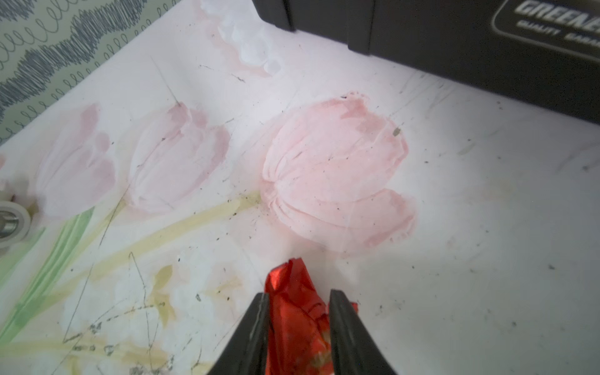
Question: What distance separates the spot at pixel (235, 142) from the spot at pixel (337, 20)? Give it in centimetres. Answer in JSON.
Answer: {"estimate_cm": 11.4}

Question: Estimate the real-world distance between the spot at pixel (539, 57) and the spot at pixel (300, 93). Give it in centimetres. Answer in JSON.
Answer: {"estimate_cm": 14.0}

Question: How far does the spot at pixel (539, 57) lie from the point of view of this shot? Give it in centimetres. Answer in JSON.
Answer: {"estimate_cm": 11.1}

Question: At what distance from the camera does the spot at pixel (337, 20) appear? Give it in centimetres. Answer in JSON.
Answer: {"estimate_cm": 15.4}

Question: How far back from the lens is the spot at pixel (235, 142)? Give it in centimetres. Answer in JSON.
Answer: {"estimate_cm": 17.3}

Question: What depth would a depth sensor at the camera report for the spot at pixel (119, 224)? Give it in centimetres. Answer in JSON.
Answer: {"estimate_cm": 17.6}

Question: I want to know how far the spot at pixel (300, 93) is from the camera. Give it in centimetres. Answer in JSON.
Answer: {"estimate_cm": 17.3}

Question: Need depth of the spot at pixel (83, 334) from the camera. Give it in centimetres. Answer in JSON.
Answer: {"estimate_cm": 15.9}

